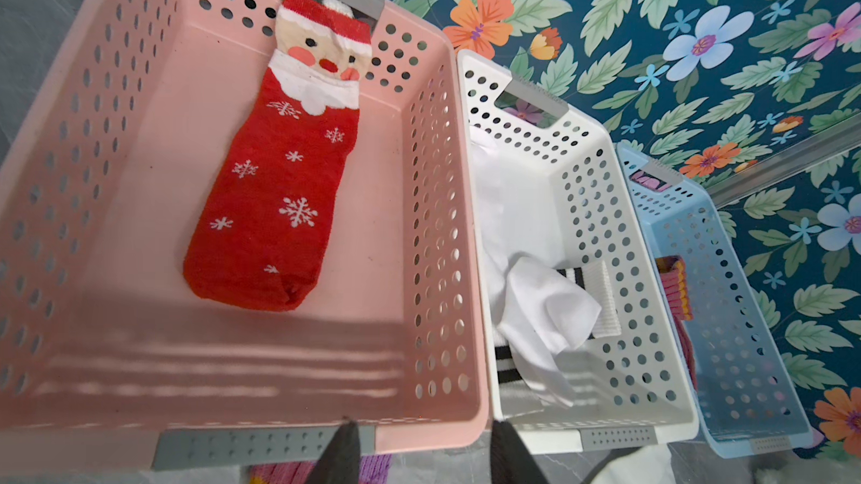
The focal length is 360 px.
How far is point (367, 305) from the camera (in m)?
0.268
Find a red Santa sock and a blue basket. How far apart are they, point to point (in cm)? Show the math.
Red Santa sock: at (256, 251), depth ≈ 23.2 cm
Blue basket: at (753, 416), depth ≈ 41.6 cm
Offset across the image ≈ 51.7 cm
Depth offset = 41.6 − 23.2 = 18.4 cm
Straight-line distance = √(offset across the image² + depth offset²) = √(51.7² + 18.4²) = 54.9 cm
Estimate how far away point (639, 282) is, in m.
0.348
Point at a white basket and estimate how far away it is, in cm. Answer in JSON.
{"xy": [569, 213], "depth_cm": 42.8}
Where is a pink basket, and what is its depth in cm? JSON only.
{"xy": [76, 337], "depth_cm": 17.9}
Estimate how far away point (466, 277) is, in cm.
22.6
